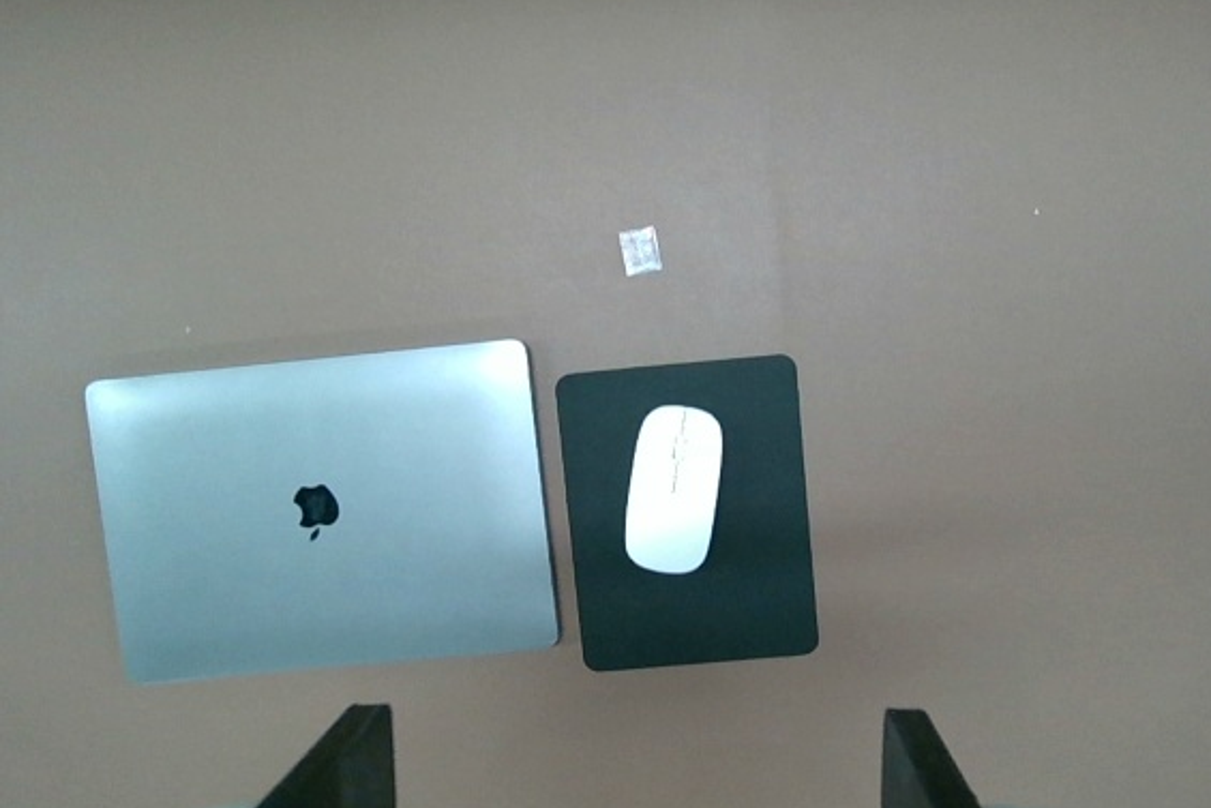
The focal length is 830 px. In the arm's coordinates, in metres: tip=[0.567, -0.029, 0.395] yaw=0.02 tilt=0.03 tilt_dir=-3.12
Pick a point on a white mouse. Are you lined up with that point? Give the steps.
White mouse: pixel (678, 453)
Where the gripper would land: (694, 456)
Offset right in the picture ≈ -0.011 m
Offset up in the picture ≈ 0.002 m
Picture right, in the arm's axes = (cos(yaw), sin(yaw)) = (cos(0.02), sin(0.02)) = (1.000, 0.020)
Picture up, in the arm's axes = (-sin(yaw), cos(yaw)) = (-0.020, 1.000)
Move = offset right × picture right + offset up × picture up = -0.011 × (1.000, 0.020) + 0.002 × (-0.020, 1.000) = (-0.011, 0.002) m
New position = tip + move = (0.567, -0.029) + (-0.011, 0.002) = (0.556, -0.027) m
Distance to move = √((-0.011)² + 0.002²) = 0.011 m
Lined up (within 0.02 m)? 0.011 < 0.02, so yes
